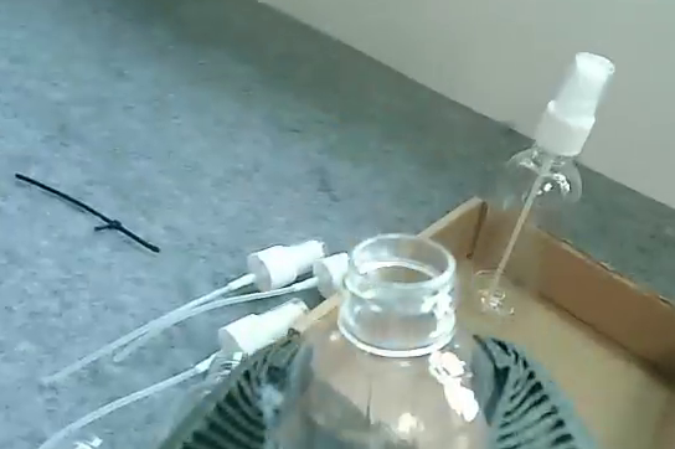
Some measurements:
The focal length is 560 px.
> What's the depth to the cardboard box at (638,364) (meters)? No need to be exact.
Looks like 0.30 m.
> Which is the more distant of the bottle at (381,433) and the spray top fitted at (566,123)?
Farther: the spray top fitted
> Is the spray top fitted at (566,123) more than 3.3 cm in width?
No
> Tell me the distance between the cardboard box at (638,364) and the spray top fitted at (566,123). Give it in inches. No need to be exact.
The distance is about 6 in.
